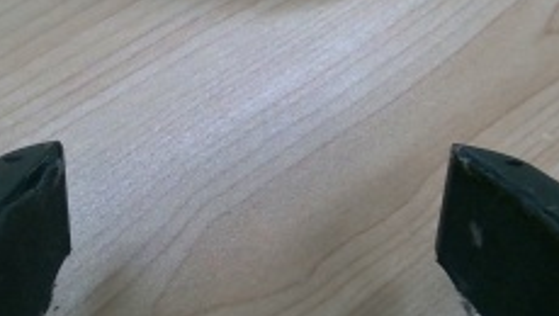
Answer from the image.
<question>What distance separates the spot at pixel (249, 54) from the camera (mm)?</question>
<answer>It's about 138 millimetres away.</answer>
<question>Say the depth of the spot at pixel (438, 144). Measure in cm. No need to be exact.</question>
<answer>The spot at pixel (438, 144) sits about 13 centimetres away.</answer>
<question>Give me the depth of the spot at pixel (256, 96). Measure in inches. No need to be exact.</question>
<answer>Depth: 5 inches.</answer>
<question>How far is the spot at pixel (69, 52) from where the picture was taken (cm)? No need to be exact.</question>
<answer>13 centimetres, roughly.</answer>
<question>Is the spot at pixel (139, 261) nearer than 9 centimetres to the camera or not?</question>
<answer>No</answer>
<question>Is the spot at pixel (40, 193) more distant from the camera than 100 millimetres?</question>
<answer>No</answer>
